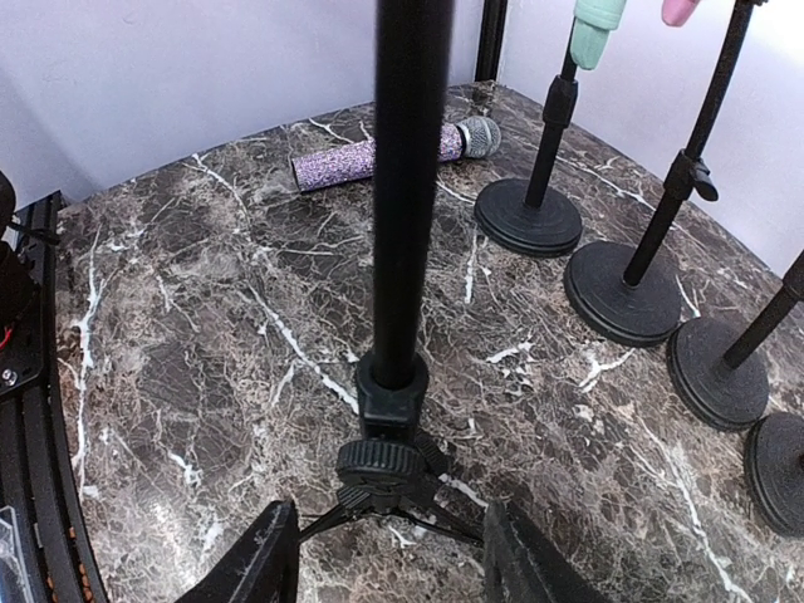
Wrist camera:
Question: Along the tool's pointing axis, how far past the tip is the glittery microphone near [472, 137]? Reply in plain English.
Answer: 417 mm along the approach axis.

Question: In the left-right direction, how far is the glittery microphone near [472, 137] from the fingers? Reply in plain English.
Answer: That's 89 mm to the right.

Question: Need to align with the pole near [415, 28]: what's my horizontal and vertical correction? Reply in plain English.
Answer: I'd say 3 mm to the right and 98 mm up.

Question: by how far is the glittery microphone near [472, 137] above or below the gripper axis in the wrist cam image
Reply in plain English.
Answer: The glittery microphone near [472, 137] is 59 mm up.

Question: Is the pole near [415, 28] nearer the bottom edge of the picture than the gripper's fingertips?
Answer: No.

